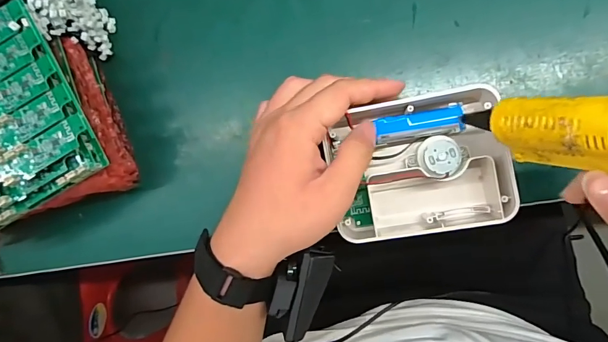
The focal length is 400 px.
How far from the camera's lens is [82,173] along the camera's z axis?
301mm

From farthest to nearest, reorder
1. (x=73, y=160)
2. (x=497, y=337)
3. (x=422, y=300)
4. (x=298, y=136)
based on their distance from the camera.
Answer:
1. (x=422, y=300)
2. (x=497, y=337)
3. (x=73, y=160)
4. (x=298, y=136)

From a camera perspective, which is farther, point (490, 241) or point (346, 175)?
point (490, 241)

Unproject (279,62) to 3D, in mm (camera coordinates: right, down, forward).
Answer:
(-21, -93, 345)

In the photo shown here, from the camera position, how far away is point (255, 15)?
348 mm

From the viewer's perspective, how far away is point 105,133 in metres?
0.323

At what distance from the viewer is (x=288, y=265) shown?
289mm

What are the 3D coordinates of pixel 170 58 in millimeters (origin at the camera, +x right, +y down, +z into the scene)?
(-119, -101, 360)

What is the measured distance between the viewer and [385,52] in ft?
1.089

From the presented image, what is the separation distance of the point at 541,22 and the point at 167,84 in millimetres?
313

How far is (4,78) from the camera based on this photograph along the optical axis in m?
0.291

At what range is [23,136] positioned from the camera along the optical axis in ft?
0.944

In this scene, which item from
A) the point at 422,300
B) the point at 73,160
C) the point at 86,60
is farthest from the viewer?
the point at 422,300

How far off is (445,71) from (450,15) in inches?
1.77

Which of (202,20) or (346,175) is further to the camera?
(202,20)

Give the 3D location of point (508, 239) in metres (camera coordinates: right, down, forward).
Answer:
(0.226, 0.076, 0.446)

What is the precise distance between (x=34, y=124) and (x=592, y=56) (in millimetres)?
419

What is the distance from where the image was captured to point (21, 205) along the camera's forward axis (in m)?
0.307

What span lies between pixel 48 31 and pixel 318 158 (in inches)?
9.22

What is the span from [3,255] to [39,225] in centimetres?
4.5

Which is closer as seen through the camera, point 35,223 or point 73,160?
point 73,160

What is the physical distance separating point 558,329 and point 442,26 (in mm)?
340

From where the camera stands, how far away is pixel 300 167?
0.853 feet
